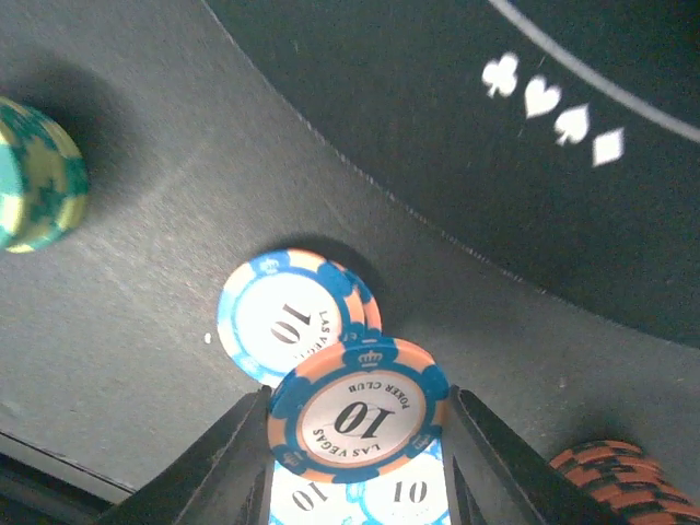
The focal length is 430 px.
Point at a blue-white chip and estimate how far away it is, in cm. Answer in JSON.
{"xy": [288, 303], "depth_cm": 11.3}
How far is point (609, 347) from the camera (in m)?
0.122
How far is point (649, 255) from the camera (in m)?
0.113
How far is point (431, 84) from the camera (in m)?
0.105
